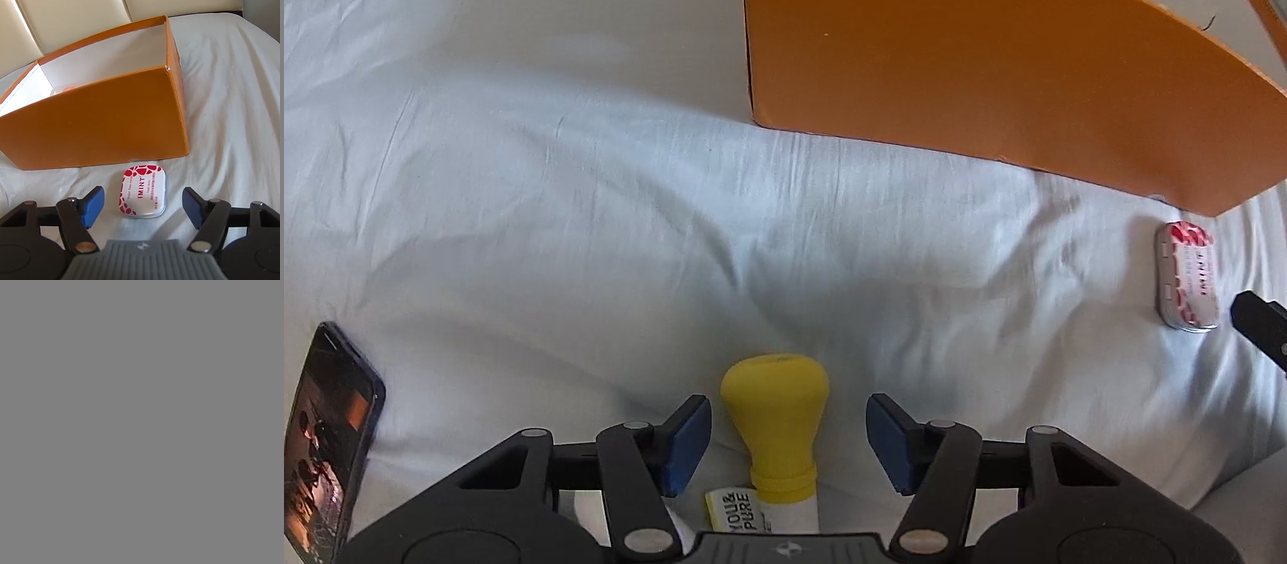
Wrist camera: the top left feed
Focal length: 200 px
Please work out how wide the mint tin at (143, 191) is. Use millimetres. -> 47 millimetres wide.
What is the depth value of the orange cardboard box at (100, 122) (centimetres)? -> The camera is 18.6 centimetres from the orange cardboard box at (100, 122).
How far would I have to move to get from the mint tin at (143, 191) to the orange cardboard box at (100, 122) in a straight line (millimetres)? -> Straight line: 81 millimetres.
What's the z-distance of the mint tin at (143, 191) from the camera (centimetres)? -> 19.4 centimetres or so.
